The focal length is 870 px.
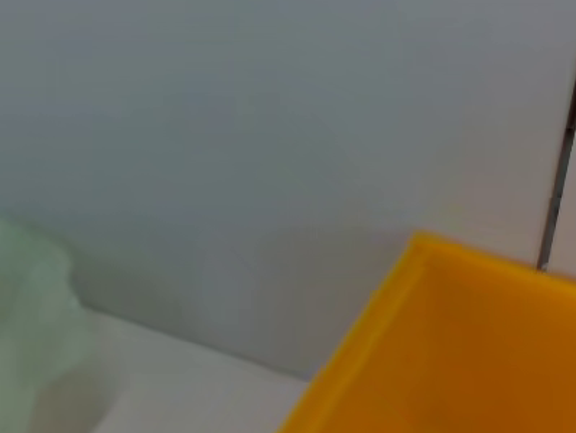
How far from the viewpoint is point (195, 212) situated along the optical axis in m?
0.440

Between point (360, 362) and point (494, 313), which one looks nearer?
point (360, 362)

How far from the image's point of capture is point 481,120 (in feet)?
1.123

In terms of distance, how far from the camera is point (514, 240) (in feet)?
1.211

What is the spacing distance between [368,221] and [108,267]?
0.560ft

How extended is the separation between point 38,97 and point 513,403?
10.70 inches

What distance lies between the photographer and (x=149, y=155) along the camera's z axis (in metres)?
0.430

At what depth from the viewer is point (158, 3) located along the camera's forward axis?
0.372 metres

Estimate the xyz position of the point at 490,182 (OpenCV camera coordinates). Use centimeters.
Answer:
(8.3, -1.4, 35.7)

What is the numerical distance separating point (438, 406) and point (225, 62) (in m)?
0.196

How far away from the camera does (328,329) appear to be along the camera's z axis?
17.71 inches

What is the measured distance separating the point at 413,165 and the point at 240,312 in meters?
0.148

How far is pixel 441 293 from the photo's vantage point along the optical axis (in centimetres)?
38.9

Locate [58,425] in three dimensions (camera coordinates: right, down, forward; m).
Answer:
(-0.118, 0.107, 0.460)

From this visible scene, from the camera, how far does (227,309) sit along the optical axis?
473 mm

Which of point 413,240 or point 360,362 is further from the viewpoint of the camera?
point 413,240

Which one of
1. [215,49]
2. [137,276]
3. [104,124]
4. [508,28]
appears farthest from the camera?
[137,276]

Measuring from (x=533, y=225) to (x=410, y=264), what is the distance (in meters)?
0.053

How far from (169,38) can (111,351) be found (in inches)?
7.87

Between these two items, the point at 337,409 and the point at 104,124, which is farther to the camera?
the point at 104,124

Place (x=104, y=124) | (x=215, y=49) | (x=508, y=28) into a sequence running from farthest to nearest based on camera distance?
1. (x=104, y=124)
2. (x=215, y=49)
3. (x=508, y=28)

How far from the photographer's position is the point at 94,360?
494mm

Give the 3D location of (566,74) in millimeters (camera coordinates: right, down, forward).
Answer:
(101, -52, 316)
